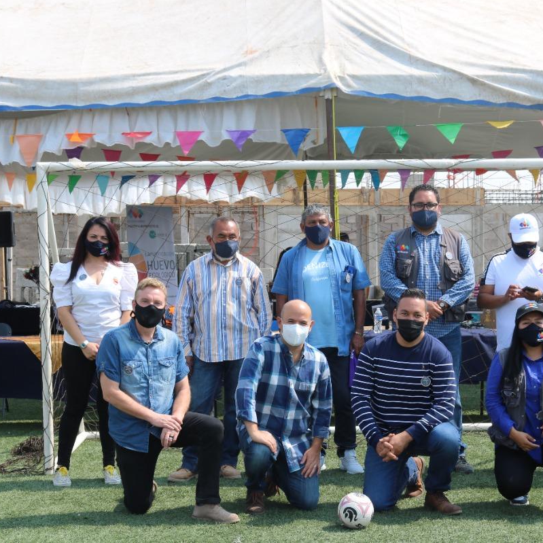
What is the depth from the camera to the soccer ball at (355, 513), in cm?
427.3
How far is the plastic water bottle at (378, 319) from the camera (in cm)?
718.0
